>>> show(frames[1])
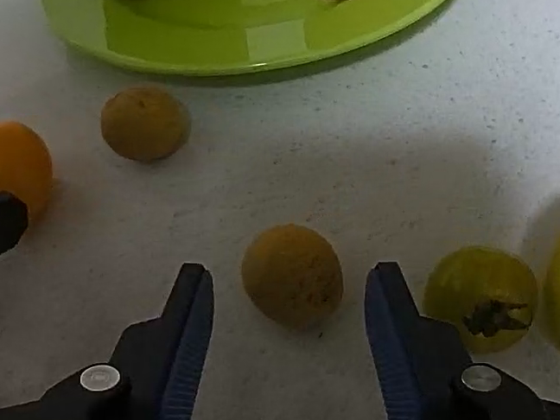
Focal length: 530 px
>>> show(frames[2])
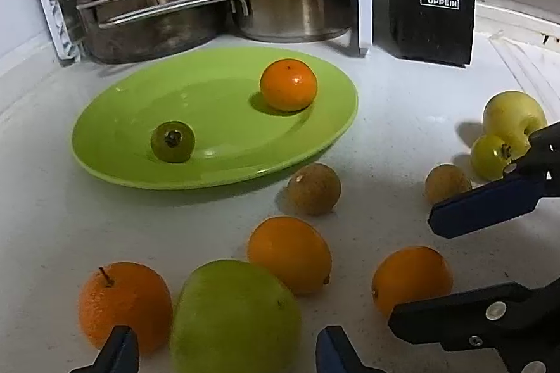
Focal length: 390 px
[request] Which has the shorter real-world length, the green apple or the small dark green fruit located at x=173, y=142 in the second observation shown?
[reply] The small dark green fruit
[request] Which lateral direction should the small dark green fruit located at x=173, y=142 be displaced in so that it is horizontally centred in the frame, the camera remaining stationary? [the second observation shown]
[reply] Right
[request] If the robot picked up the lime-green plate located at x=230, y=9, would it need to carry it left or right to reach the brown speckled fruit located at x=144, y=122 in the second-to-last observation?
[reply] Left
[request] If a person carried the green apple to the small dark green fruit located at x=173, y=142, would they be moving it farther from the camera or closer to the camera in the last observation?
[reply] Farther
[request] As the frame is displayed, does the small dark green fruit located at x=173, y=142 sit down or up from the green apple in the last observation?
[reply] Up
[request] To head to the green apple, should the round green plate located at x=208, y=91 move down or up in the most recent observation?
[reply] Down
